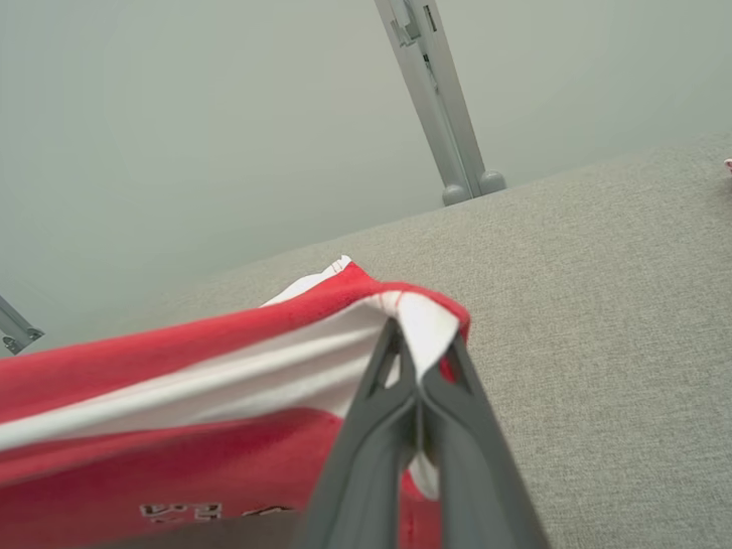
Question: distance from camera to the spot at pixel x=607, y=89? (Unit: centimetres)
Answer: 67.6 centimetres

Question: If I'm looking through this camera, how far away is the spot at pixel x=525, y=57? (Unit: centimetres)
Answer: 67.1 centimetres

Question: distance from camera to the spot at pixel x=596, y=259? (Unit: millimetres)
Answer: 308 millimetres

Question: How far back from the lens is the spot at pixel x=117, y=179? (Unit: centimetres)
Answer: 85.5 centimetres

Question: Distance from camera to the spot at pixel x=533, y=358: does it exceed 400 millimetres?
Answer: no

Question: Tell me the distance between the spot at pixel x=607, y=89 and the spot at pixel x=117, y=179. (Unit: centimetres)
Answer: 78.1 centimetres

